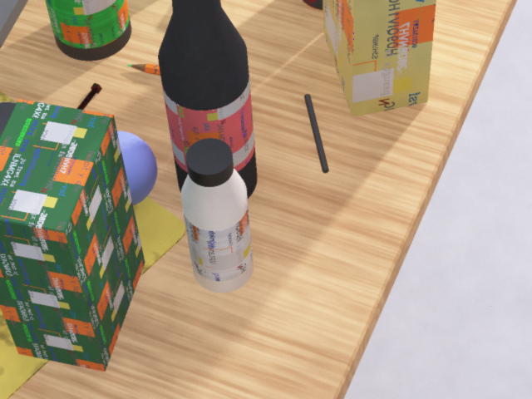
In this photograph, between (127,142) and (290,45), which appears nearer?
(127,142)

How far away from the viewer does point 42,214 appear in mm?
764

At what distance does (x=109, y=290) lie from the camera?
0.864 metres

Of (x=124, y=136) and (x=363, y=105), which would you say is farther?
(x=363, y=105)

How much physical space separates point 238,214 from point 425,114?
222 millimetres

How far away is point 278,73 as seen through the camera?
1046 millimetres

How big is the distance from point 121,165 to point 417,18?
250 millimetres

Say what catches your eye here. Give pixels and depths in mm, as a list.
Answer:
- bottle (216,218): 853 mm

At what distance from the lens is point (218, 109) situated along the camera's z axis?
0.876 m

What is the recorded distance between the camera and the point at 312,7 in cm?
108.2

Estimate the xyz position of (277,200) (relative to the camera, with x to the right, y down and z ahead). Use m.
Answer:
(0.008, 0.001, 0.971)

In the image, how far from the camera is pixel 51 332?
861 millimetres

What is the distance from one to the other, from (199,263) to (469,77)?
283 millimetres

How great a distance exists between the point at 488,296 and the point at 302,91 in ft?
2.185

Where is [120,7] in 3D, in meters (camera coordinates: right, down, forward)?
(-0.116, -0.153, 1.040)

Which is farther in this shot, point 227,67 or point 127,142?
point 127,142

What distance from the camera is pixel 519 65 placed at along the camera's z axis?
1842mm

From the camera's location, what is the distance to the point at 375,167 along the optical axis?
0.985 metres
